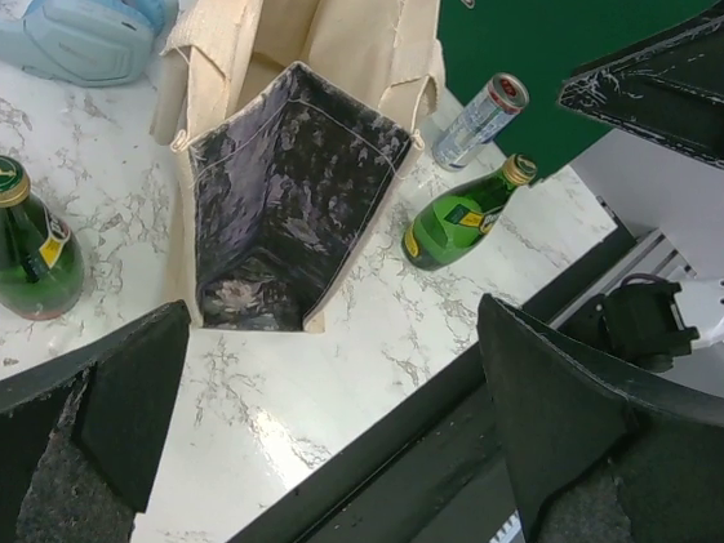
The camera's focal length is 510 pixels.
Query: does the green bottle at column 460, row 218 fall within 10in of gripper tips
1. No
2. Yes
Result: 1
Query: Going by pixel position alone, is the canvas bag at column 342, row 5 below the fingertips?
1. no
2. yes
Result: 1
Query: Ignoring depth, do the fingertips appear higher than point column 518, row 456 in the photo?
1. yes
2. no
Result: 1
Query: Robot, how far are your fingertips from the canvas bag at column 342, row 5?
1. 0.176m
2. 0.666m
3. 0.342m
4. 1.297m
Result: 3
